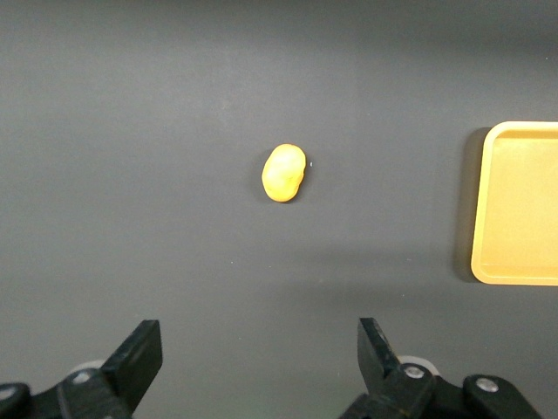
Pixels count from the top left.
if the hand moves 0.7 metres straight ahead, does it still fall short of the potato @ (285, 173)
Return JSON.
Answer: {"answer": false}
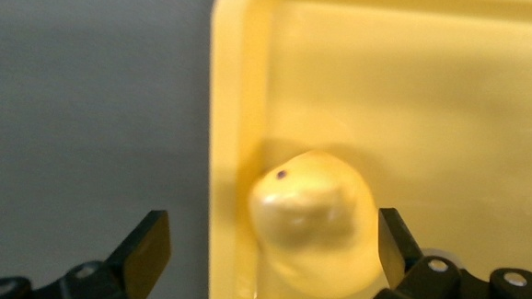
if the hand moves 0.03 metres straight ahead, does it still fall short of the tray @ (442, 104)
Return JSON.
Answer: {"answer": true}
